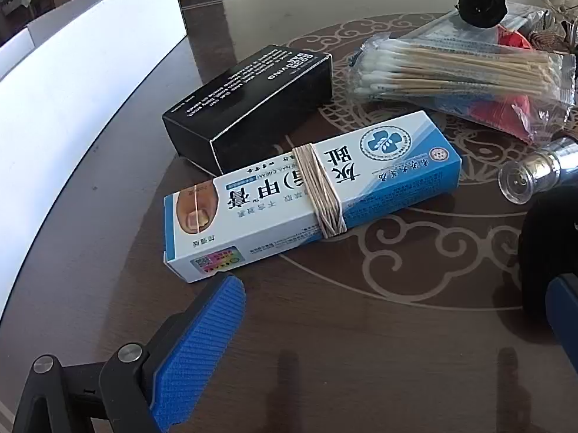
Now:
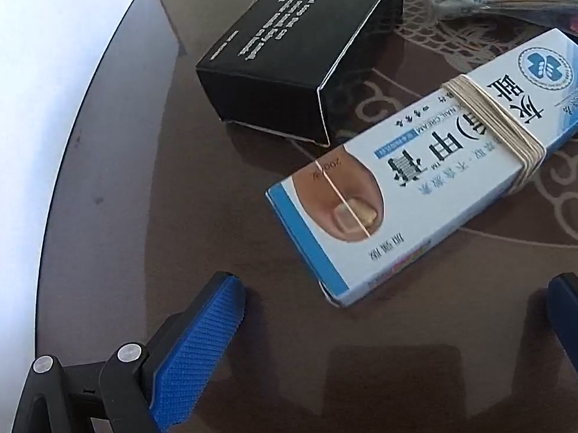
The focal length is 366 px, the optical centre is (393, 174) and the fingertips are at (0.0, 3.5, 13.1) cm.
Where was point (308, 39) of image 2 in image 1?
[228, 108]
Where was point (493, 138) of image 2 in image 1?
[304, 189]
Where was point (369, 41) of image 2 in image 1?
[279, 115]
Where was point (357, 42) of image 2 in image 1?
[257, 114]
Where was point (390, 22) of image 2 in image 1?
[312, 103]
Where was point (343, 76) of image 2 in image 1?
[243, 137]
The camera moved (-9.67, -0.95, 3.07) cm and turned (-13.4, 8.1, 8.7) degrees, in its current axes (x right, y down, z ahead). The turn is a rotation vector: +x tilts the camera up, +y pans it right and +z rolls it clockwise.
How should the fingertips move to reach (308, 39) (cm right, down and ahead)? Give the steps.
Match in image 1: (228, 108)
Lens distortion: too large to triangulate
Estimated depth ≈ 13.7 cm
Right of the camera ≈ -3.4 cm
Down from the camera ≈ -5.4 cm
Offset = (right, down, depth) - fingertips = (-3.4, -5.4, 13.7) - (0.0, 3.5, 13.1) = (-3.4, -8.9, 0.6) cm
Between the fingers? no
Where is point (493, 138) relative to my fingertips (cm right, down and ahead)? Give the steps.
Match in image 1: (304, 189)
Lens distortion: small
Corrected for the turn = (304, 189) rotated by (13.4, -8.1, -8.7) degrees = (242, 120)
Disparity in x = 242 - 493 = -251 px
Pixels from centre = 242 - 393 = -151 px
Depth = (focal length × move right - pixels from centre × move ahead) / disparity = (366 × (-9.67) - (-151) × 3.07) / (-251) = (-3539.22 - (-463.57)) / (-251) = -3075.65 / (-251) = 12.3 cm
Right of the camera ≈ 3.5 cm
Down from the camera ≈ -1.3 cm
Offset = (right, down, depth) - fingertips = (3.5, -1.3, 12.3) - (0.0, 3.5, 13.1) = (3.5, -4.8, -0.8) cm
Between the fingers? no
